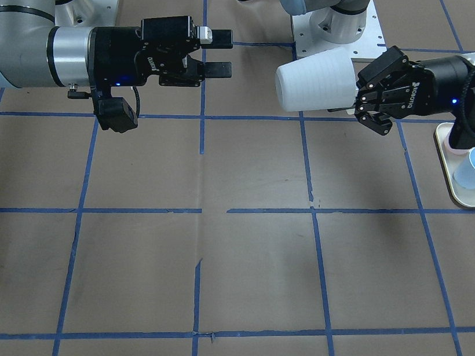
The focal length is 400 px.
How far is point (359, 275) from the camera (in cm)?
80.2
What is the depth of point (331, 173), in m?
0.909
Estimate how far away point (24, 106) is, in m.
0.961
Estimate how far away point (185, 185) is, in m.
0.880
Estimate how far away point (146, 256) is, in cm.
79.8
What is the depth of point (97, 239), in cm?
81.3
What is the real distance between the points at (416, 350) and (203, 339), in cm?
39.1
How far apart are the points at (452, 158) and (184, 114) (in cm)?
63.8
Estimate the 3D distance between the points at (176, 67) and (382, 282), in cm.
58.7
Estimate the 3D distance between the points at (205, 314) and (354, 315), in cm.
28.3
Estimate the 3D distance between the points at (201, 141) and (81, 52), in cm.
47.8
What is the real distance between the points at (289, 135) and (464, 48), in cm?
59.5
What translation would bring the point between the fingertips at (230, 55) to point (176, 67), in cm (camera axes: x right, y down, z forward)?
-7.0, 1.5, 0.6
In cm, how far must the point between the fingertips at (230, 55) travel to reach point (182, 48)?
7.4
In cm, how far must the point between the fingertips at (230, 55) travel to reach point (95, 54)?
16.6
